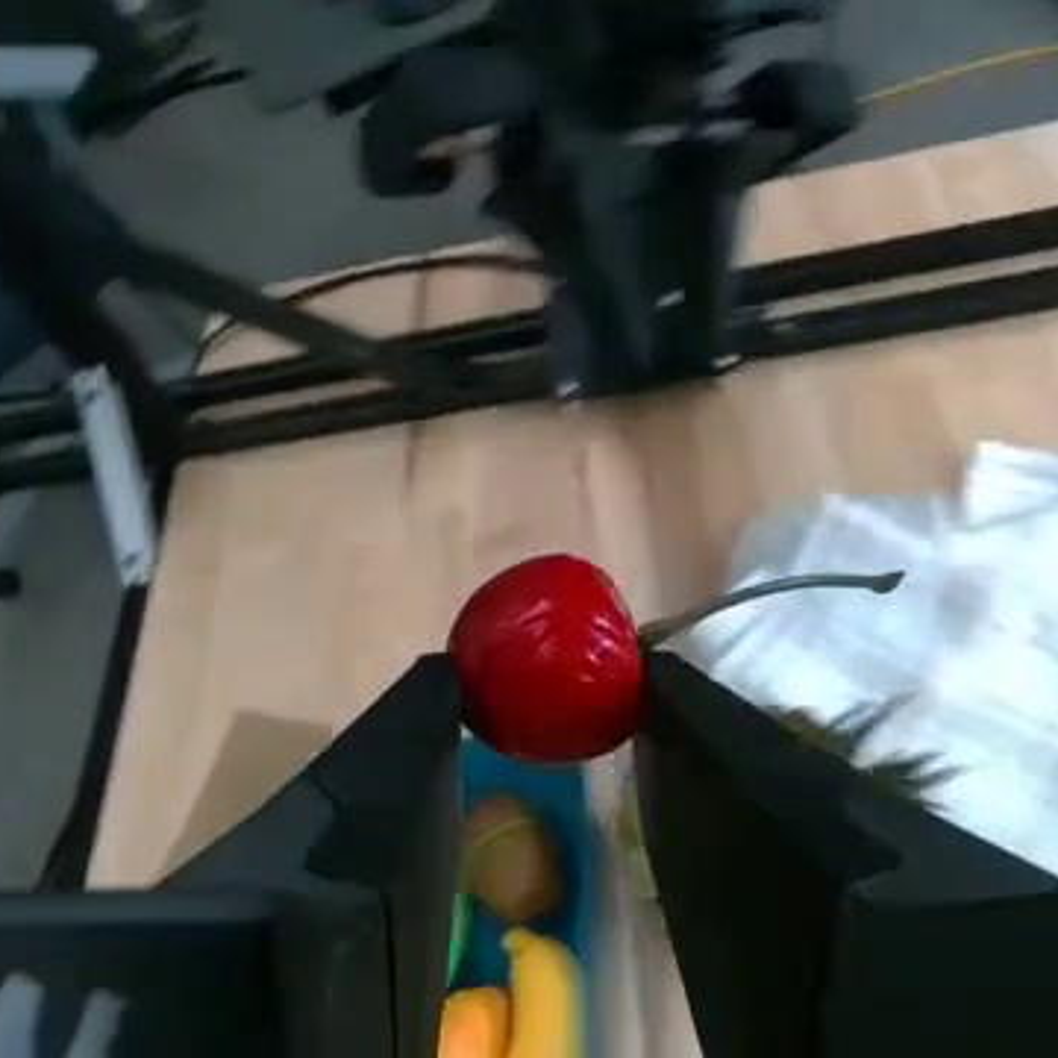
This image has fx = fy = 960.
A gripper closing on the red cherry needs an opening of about 19 millimeters.
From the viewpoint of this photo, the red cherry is 100 millimeters away.
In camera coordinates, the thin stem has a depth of 506 millimeters.
